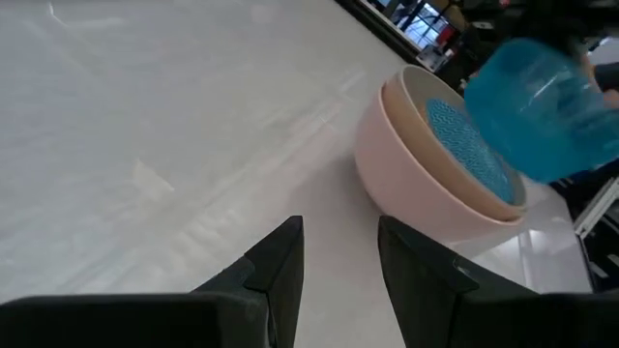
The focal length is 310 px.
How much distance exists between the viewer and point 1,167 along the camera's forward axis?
181mm

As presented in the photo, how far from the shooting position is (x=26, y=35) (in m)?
0.243

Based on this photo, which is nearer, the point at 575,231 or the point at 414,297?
the point at 414,297

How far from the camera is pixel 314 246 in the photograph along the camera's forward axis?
26.3 centimetres

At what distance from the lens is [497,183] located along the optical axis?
0.900 ft

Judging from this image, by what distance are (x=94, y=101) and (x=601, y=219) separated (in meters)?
0.942

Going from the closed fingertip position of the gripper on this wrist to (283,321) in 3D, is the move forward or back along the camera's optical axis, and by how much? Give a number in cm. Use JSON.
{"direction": "back", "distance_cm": 3.6}

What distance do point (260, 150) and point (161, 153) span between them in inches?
3.50

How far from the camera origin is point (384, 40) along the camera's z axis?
69.8cm

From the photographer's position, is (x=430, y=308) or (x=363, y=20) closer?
(x=430, y=308)

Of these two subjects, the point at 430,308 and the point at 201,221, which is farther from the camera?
the point at 201,221

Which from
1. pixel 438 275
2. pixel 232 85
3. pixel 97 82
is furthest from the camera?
pixel 232 85

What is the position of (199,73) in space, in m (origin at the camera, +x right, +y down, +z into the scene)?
(-0.115, -0.106, 0.319)

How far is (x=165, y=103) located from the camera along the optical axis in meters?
0.273

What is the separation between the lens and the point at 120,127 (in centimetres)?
23.6

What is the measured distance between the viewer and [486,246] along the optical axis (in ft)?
1.323

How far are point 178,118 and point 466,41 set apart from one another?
0.583 metres

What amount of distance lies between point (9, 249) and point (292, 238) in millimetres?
170

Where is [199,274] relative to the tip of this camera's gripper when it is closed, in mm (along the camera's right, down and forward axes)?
(-83, 43, 92)

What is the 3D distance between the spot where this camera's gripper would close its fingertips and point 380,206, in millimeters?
196

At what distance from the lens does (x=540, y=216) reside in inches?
22.08

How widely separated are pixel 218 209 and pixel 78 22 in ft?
0.714

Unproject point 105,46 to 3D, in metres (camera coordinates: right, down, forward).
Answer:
(-0.185, -0.117, 0.277)

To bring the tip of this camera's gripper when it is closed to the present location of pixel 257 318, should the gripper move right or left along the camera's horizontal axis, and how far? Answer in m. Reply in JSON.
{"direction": "left", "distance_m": 0.019}

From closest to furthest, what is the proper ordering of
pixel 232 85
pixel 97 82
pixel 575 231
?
pixel 97 82, pixel 232 85, pixel 575 231

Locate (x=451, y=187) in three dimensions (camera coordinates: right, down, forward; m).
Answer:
(0.107, 0.007, 0.240)

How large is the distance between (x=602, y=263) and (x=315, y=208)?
0.818 metres
